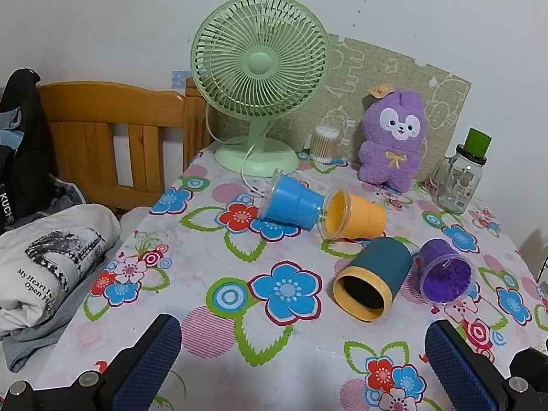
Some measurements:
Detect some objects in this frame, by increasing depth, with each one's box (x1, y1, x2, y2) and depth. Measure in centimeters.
purple cup: [418, 238, 473, 304]; 37.1 cm
orange cup: [318, 189, 386, 240]; 38.3 cm
blue cup: [258, 171, 324, 231]; 39.7 cm
glass bottle: [436, 128, 491, 215]; 53.8 cm
purple plush toy: [359, 90, 426, 192]; 55.2 cm
wooden headboard: [38, 78, 213, 210]; 58.0 cm
cotton swab container: [309, 124, 340, 164]; 61.2 cm

